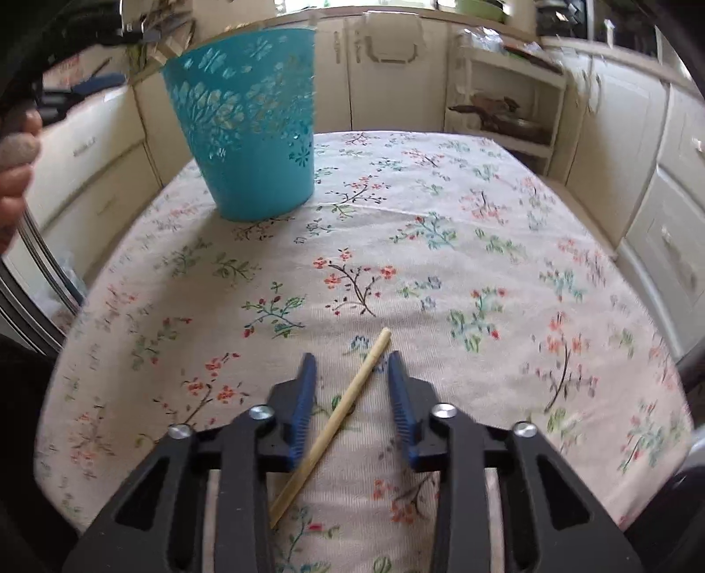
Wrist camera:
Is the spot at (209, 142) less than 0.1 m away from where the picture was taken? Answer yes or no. no
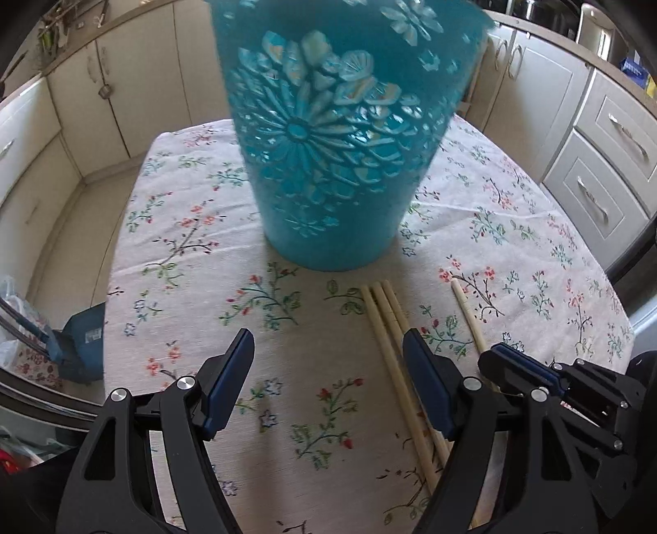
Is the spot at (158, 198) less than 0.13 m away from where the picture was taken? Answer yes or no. no
